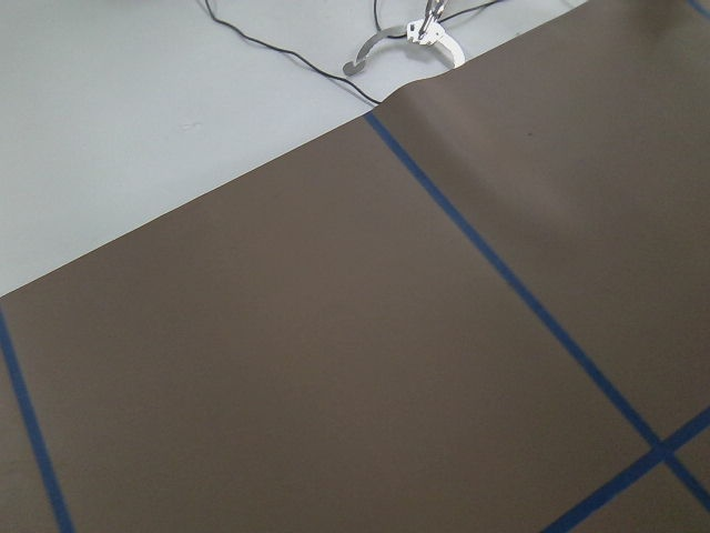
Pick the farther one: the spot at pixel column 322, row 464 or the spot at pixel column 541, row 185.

The spot at pixel column 541, row 185

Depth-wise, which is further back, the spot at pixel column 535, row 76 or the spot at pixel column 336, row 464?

The spot at pixel column 535, row 76

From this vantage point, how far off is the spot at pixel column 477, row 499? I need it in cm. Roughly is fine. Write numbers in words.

Thirty-six centimetres

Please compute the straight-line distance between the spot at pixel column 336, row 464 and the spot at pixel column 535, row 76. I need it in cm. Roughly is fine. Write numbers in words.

Forty-one centimetres

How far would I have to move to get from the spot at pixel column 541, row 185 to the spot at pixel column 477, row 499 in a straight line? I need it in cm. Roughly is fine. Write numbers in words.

Twenty-seven centimetres

